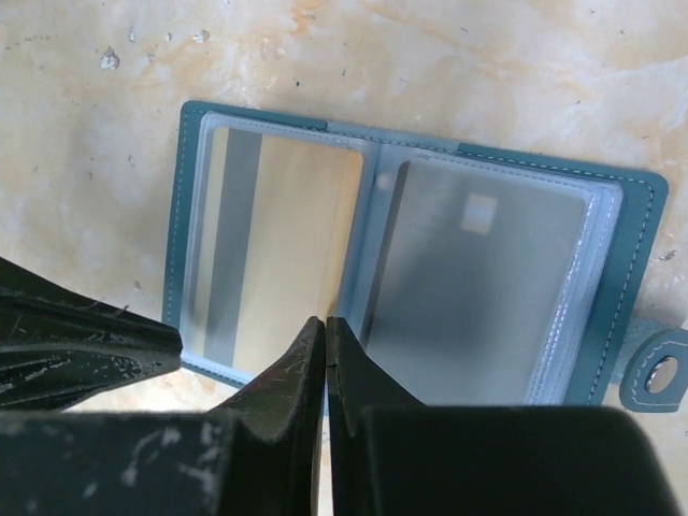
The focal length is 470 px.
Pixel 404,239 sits 14.9cm from the camera.
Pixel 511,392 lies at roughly 14.3cm from the camera.
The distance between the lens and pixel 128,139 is 18.3cm.
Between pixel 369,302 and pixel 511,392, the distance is 5.2cm.
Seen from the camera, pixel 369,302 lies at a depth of 15.6cm.
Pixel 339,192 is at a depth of 14.8cm.
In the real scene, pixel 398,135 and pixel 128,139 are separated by 10.9cm, point to point.
